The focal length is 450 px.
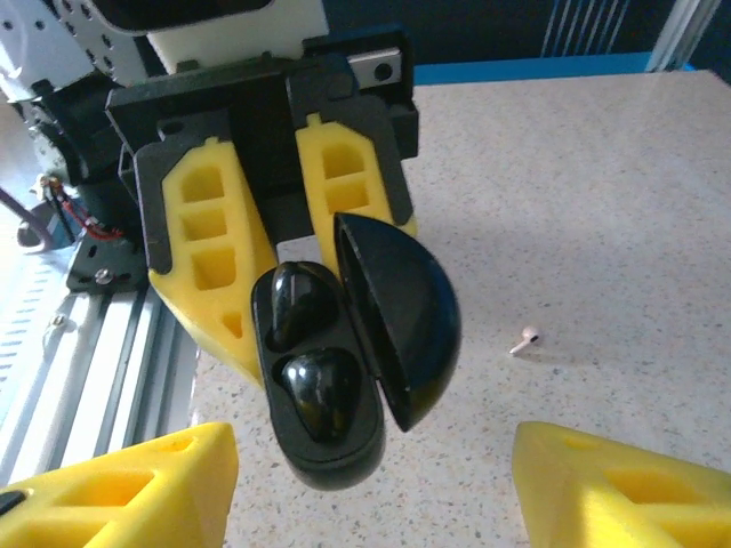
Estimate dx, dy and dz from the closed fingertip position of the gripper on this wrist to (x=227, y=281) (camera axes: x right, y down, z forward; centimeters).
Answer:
(-3.7, -3.4, 2.0)

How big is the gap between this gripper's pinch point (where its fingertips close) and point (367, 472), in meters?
0.012

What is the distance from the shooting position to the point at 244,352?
0.100 meters

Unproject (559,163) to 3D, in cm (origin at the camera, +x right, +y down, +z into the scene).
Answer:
(22.4, -13.4, 51.9)

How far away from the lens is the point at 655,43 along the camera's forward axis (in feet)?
2.372

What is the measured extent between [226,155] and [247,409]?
253 millimetres

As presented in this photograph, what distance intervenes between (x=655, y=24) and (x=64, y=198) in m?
0.851

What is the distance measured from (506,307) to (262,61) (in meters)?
0.308

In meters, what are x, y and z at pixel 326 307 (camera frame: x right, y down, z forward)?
(-0.008, 0.006, 0.089)

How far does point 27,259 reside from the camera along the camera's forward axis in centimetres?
42.3

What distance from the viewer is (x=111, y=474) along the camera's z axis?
0.232 feet

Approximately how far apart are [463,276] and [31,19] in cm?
37.0

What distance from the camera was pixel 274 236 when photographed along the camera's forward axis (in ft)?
0.530

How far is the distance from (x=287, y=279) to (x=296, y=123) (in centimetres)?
5.4

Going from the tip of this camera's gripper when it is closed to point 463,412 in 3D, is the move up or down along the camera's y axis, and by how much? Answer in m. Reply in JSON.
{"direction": "down", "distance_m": 0.063}

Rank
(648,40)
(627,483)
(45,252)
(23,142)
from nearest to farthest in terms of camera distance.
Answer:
1. (627,483)
2. (45,252)
3. (23,142)
4. (648,40)

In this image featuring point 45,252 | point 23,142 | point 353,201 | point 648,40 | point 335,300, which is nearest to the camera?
point 335,300

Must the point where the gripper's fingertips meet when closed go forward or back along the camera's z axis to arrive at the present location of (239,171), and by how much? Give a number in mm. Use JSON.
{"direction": "forward", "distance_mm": 24}

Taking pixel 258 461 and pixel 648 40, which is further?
pixel 648 40

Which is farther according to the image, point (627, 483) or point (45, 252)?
point (45, 252)

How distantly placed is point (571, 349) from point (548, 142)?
29.9 cm

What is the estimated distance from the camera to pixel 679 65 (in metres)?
0.717

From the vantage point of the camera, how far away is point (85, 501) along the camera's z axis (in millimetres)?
68

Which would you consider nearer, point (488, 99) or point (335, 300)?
point (335, 300)

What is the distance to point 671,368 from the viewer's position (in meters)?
0.348

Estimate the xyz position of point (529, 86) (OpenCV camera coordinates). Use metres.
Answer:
(0.233, -0.276, 0.637)

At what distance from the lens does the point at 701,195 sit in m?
0.482
